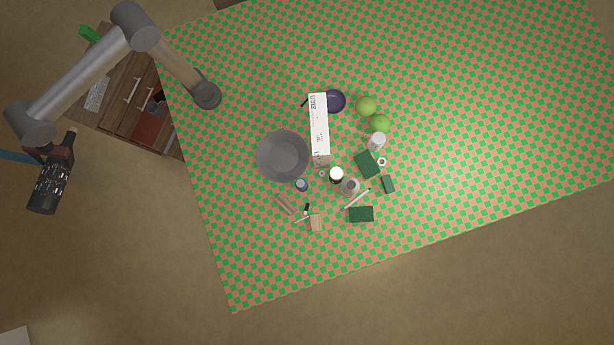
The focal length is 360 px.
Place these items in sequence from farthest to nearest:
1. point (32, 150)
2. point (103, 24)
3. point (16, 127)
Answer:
point (103, 24), point (32, 150), point (16, 127)

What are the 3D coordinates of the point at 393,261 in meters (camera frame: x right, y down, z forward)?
(0.535, 0.552, 2.260)

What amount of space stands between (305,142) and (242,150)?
0.254m

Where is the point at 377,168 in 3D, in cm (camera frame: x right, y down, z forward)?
(26.3, -1.4, 136.1)

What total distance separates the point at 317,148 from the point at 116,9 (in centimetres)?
64.5

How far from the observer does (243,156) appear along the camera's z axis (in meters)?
1.438

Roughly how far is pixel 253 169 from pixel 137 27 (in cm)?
67.3

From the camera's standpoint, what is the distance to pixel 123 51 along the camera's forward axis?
927mm

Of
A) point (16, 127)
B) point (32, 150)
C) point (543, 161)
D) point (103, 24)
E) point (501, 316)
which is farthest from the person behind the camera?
point (501, 316)

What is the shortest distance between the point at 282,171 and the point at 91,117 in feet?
3.401

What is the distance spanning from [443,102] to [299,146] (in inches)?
23.06

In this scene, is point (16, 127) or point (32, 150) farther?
point (32, 150)

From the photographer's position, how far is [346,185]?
123.9cm

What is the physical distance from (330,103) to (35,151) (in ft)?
3.240

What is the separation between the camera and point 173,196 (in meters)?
2.398

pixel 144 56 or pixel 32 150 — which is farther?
pixel 144 56

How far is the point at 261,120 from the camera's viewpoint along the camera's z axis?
1453 mm

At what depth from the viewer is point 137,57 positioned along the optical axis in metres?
1.815

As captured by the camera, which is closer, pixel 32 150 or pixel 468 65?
pixel 32 150

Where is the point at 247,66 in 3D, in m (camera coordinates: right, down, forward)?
(-0.245, -0.433, 1.488)

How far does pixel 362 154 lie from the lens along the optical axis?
1371 millimetres

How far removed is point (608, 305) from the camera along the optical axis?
2153 millimetres

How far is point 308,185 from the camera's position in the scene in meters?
1.388
